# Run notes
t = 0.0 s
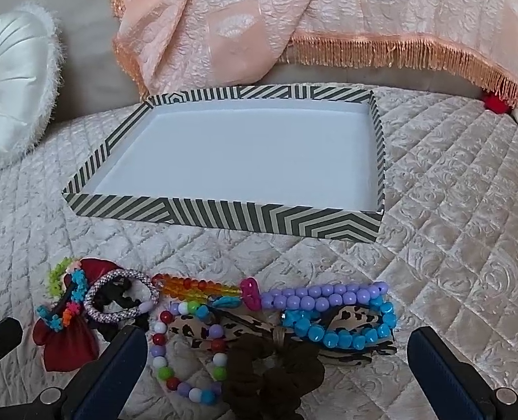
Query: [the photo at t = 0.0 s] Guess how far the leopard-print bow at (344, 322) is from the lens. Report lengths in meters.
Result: 0.170
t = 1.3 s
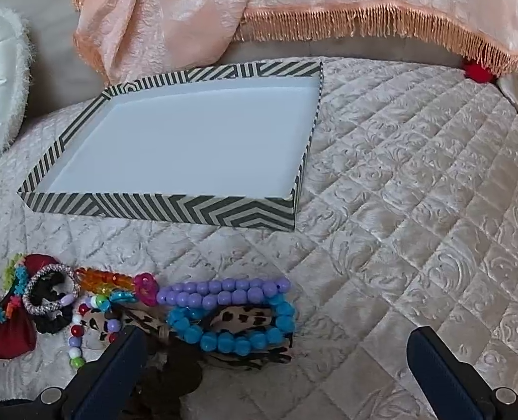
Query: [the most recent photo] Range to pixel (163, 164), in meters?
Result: 0.311
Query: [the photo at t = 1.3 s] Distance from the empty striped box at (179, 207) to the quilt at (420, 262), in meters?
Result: 0.181
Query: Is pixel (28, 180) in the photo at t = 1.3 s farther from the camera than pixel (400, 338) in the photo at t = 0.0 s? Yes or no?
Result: yes
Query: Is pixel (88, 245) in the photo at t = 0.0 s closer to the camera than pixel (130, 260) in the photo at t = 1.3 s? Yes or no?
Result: no
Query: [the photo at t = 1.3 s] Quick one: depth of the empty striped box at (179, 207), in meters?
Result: 0.234
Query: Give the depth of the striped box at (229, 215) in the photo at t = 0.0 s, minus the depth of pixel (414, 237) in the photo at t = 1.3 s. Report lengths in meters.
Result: 0.050
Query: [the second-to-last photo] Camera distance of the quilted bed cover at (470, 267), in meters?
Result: 0.209
